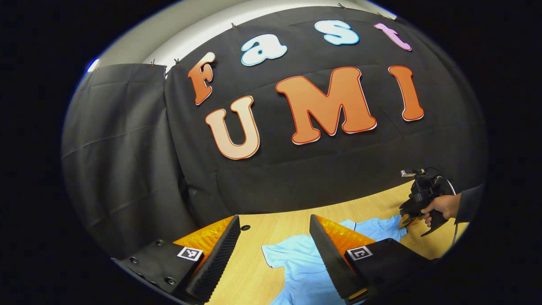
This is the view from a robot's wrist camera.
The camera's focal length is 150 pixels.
Q1. Please compare the point at [241, 247] and the point at [341, 199] and say which is nearer to the camera.
A1. the point at [241, 247]

Q2. Judge whether the point at [285, 51] lies more than 90 centimeters away from the camera. Yes or no?
A2. no

Q3. which one is more distant the point at [303, 238] or the point at [236, 183]
A3. the point at [236, 183]

